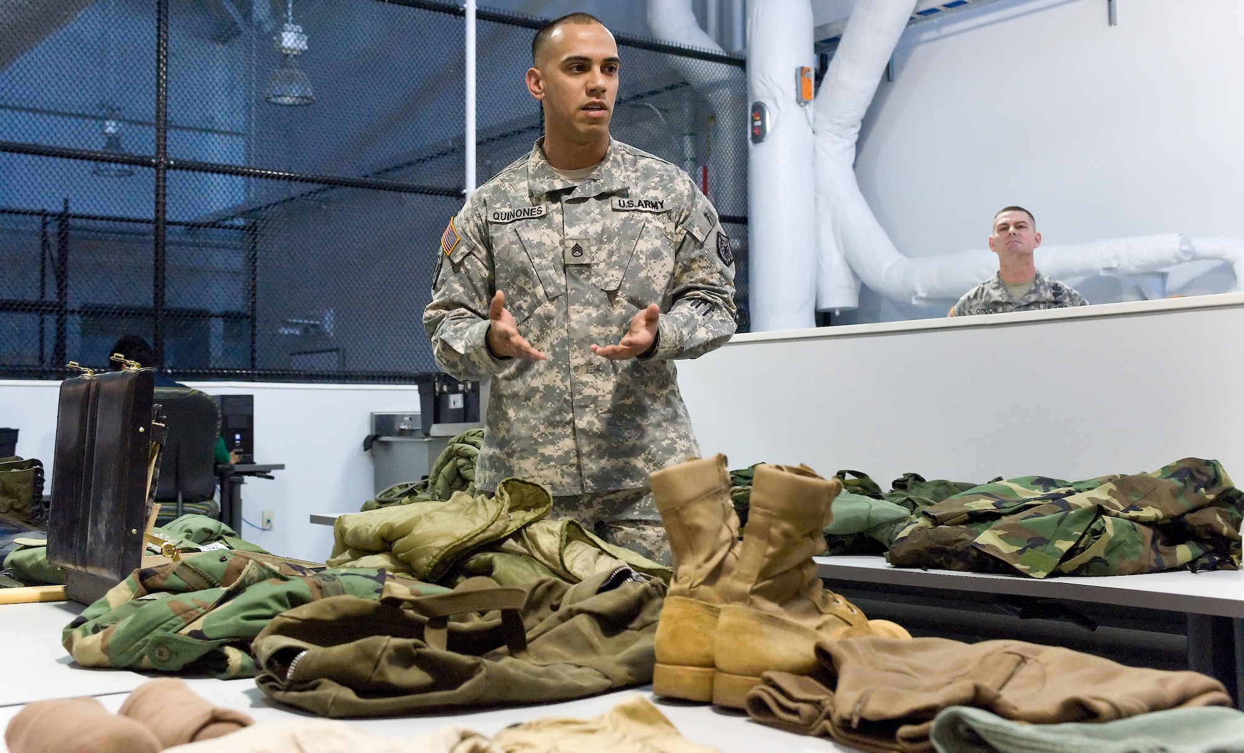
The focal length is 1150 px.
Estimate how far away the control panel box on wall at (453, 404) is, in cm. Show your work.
Edges: (445, 373), (445, 435)
True size ~ 28.0 cm
Size in the image = 435 - 373 = 62 px
Depth = focal length * true size / size in the image = 1150 * 28.0 / 62 = 519.4 cm
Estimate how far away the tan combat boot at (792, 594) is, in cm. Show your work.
Edges: (804, 465), (804, 674)
True size ~ 18.9 cm
Size in the image = 674 - 465 = 209 px
Depth = focal length * true size / size in the image = 1150 * 18.9 / 209 = 104.0 cm
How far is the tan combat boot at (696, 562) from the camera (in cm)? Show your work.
Edges: (696, 458), (699, 700)
True size ~ 22.6 cm
Size in the image = sqrt((699 - 696)**2 + (700 - 458)**2) = 242 px
Depth = focal length * true size / size in the image = 1150 * 22.6 / 242 = 107.4 cm
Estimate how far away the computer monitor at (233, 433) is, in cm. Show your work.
Edges: (239, 394), (240, 463)
True size ~ 30.2 cm
Size in the image = sqrt((240 - 239)**2 + (463 - 394)**2) = 69 px
Depth = focal length * true size / size in the image = 1150 * 30.2 / 69 = 503.3 cm
